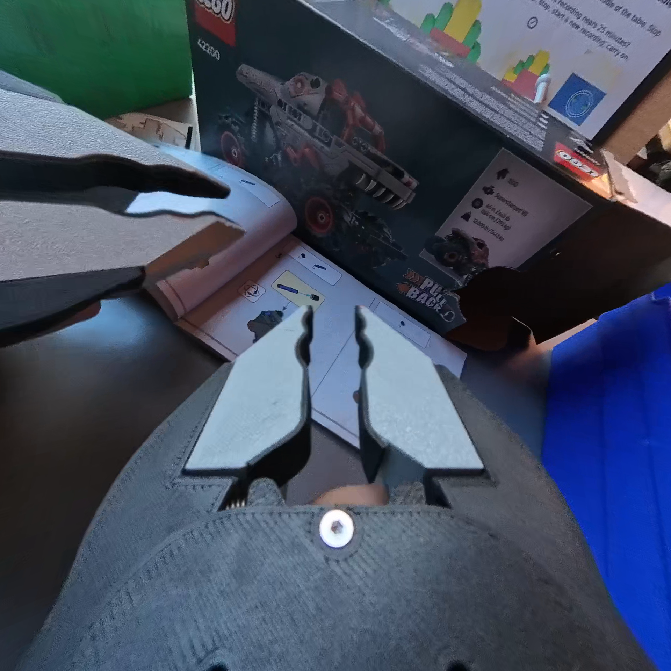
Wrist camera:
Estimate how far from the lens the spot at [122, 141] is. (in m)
0.110 metres
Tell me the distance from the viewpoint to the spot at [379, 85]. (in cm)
14.9 centimetres
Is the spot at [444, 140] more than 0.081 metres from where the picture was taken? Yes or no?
Yes
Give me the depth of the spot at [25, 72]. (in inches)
7.7 inches
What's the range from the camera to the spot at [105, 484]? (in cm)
13.9 centimetres
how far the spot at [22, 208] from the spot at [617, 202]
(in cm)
24.1 centimetres
